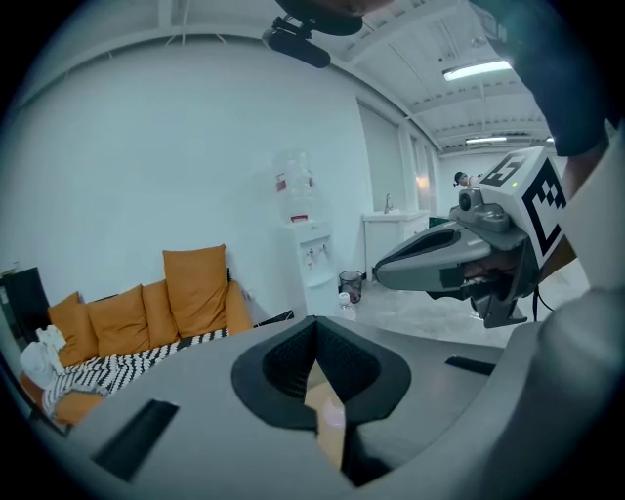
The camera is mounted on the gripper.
Input: What depth would a depth sensor at the camera report for point (374, 229)?
[A] 0.83 m
[B] 1.67 m
Output: [B] 1.67 m
Input: Could you work out the distance between point (316, 164) and point (363, 243)?
[A] 2.61 m
[B] 3.99 m
[C] 1.11 m
[D] 1.70 m
Output: [C] 1.11 m
Input: the camera and point (363, 243) more than 0.81 m apart?
[A] Yes
[B] No
Output: [A] Yes
Input: Pick the farther one: point (270, 232) or point (365, 114).
[A] point (365, 114)
[B] point (270, 232)
Output: [A] point (365, 114)
Input: What depth does the camera see point (408, 215) at?
[A] 0.64 m
[B] 1.35 m
Output: [B] 1.35 m
Input: What's the difference between how far point (406, 129) is and how far point (316, 164) is from the camera?
[A] 2.13 m
[B] 0.54 m
[C] 1.08 m
[D] 4.22 m
Output: [C] 1.08 m
Input: Next, the distance between point (408, 215) and point (365, 114).
[A] 2.90 m
[B] 1.92 m
[C] 4.38 m
Output: [B] 1.92 m
